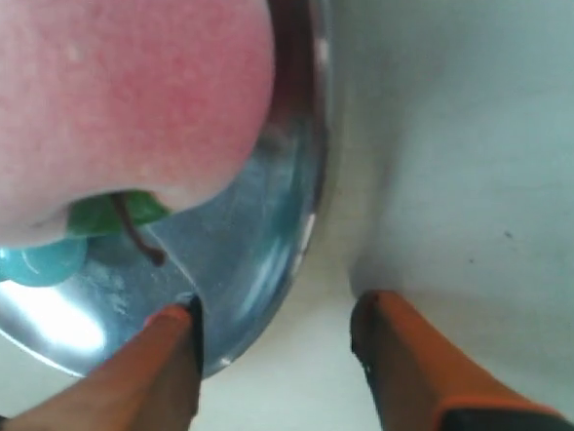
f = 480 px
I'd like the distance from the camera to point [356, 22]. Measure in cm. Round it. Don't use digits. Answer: eleven centimetres
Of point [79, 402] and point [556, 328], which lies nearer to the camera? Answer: point [79, 402]
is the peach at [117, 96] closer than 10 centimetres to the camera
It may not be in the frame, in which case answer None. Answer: yes
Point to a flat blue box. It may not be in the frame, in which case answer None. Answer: None
